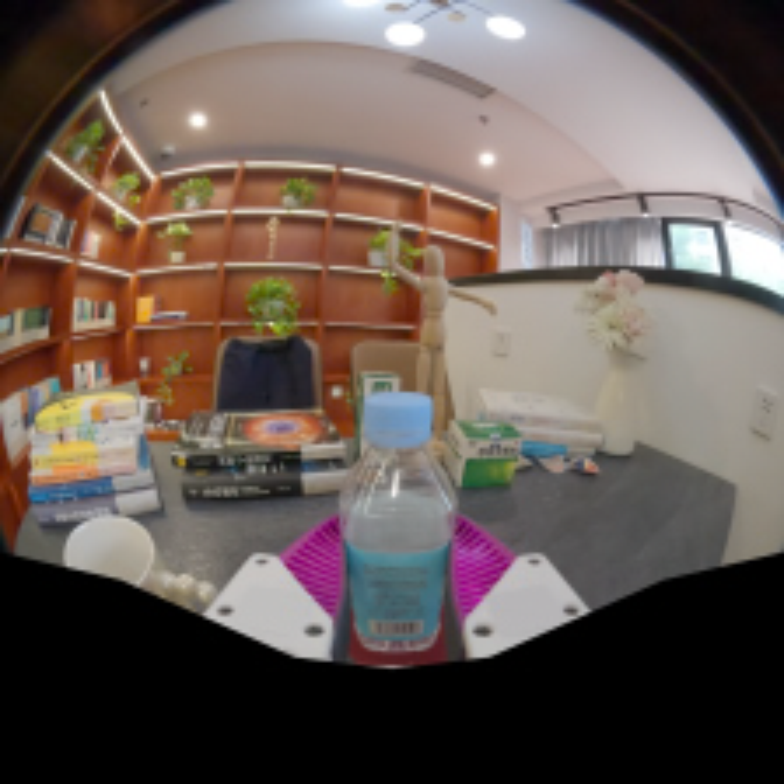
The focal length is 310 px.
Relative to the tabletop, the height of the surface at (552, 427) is 54 millimeters.
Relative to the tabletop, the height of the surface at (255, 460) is 32 millimeters.
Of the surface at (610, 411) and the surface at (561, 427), the surface at (610, 411) is higher.
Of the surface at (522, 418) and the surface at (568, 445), the surface at (568, 445) is lower.
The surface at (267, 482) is 20 millimeters above the tabletop.
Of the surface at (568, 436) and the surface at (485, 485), the surface at (568, 436) is higher.
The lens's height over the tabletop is 204 millimeters.
